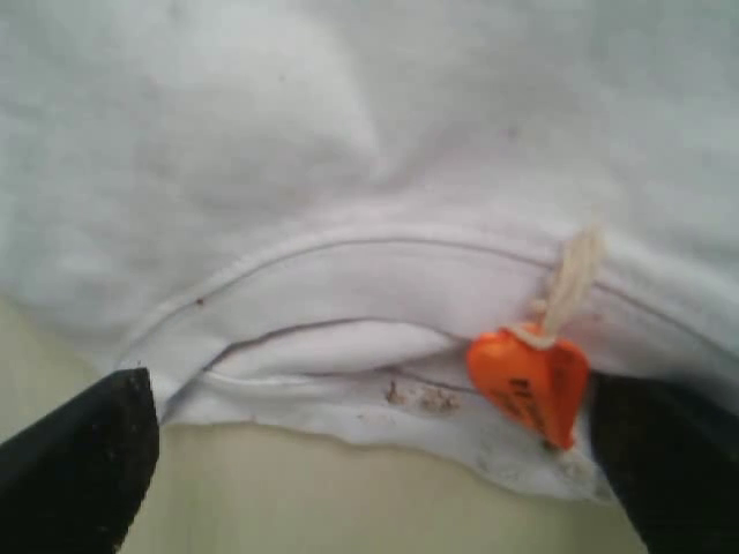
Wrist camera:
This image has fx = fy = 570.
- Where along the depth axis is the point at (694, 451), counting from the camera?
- 8.7 centimetres
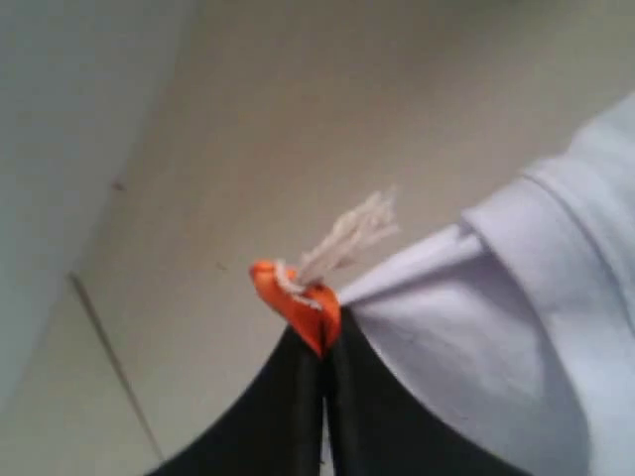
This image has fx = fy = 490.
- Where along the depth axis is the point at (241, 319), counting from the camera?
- 37.3 centimetres
